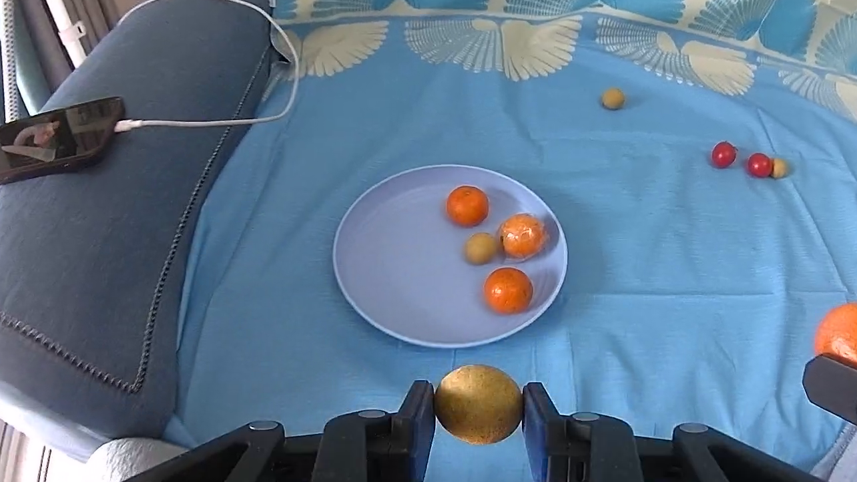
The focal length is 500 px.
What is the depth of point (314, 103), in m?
0.57
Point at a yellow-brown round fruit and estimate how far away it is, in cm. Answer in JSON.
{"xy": [478, 400], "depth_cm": 13.2}
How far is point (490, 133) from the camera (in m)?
0.54
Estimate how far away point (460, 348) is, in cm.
38.7
